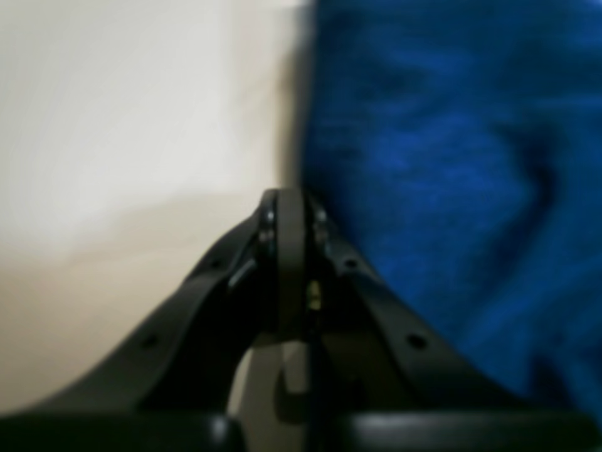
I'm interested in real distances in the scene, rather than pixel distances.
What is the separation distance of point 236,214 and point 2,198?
0.244ft

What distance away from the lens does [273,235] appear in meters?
0.10

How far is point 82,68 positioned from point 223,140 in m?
0.06

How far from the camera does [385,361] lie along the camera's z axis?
6.3 cm

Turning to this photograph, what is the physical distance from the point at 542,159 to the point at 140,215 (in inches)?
6.07

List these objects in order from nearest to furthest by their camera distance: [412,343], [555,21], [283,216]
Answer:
1. [412,343]
2. [283,216]
3. [555,21]

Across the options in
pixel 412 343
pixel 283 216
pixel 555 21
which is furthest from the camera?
pixel 555 21

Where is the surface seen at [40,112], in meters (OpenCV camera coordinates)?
(-0.088, -0.038, 0.111)

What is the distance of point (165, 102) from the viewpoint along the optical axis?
119 mm

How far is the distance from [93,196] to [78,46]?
55 millimetres

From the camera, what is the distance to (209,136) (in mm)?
120

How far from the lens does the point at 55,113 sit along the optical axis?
0.367ft

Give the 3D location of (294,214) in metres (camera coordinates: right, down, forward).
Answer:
(-0.002, -0.004, 0.104)

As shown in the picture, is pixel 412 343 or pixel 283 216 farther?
pixel 283 216

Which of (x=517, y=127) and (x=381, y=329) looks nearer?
(x=381, y=329)

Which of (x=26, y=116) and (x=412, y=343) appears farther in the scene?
(x=26, y=116)

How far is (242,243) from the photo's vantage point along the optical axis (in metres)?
0.09

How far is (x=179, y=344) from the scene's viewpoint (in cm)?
6.0

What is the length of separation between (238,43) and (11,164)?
0.09 m

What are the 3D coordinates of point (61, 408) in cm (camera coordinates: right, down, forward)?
(-3.4, 2.6, 4.6)

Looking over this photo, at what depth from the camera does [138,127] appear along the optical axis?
116mm

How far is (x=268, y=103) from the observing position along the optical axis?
0.12 meters
